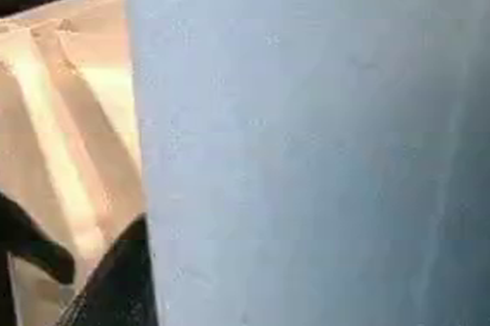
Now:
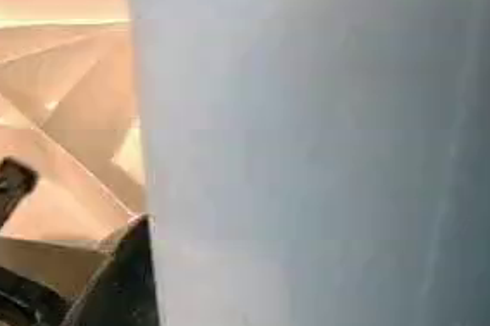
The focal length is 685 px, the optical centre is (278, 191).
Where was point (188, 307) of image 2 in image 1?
on the gripper
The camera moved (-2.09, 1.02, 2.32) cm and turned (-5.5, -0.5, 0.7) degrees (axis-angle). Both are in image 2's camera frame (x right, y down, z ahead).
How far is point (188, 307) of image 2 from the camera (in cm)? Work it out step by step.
Same point in image 1: it moves with the camera, so can't triangulate
Estimated depth ≈ 6.3 cm
